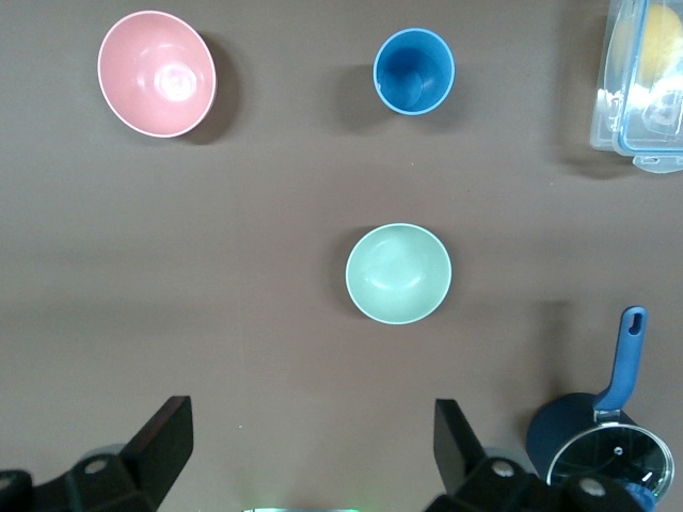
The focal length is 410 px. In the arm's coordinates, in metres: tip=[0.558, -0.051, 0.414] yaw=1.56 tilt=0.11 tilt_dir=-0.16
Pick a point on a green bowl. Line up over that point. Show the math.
Green bowl: pixel (399, 264)
Spot straight below the gripper: (337, 234)
Offset right in the image ≈ 0.084 m
Offset up in the image ≈ -0.040 m
Image right, in the arm's axes = (cos(yaw), sin(yaw)) = (cos(1.56), sin(1.56)) = (0.011, 1.000)
Image up, in the arm's axes = (-sin(yaw), cos(yaw)) = (-1.000, 0.011)
Move = offset right · image right + offset up · image up = 0.084 · (0.011, 1.000) + (-0.040) · (-1.000, 0.011) = (0.041, 0.084) m
Goal = tip + move = (0.558, -0.051) + (0.041, 0.084) = (0.599, 0.033) m
Distance to move = √(0.041² + 0.084²) = 0.093 m
Lined up to begin with (within 0.02 m)? 0.093 ≥ 0.02, so no
